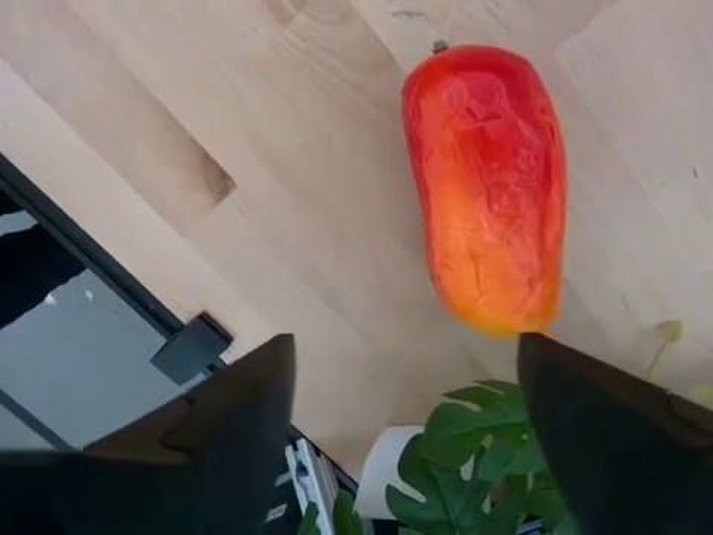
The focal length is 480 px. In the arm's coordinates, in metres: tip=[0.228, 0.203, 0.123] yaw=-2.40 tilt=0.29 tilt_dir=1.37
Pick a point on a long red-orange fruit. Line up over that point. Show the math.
Long red-orange fruit: pixel (480, 121)
Going straight down, the gripper lands at: (436, 223)
Error right in the picture ≈ 0.011 m
Error up in the picture ≈ 0.034 m
Picture right, in the arm's axes = (cos(yaw), sin(yaw)) = (cos(-2.40), sin(-2.40)) = (-0.737, -0.675)
Picture up, in the arm's axes = (-sin(yaw), cos(yaw)) = (0.675, -0.737)
Move = error right × picture right + error up × picture up = 0.011 × (-0.737, -0.675) + 0.034 × (0.675, -0.737) = (0.015, -0.032) m
Goal = tip + move = (0.228, 0.203) + (0.015, -0.032) = (0.243, 0.171) m
Length of the move = √(0.015² + (-0.032)²) = 0.035 m
Lined up before the move (within 0.02 m)? 0.035 ≥ 0.02, so no
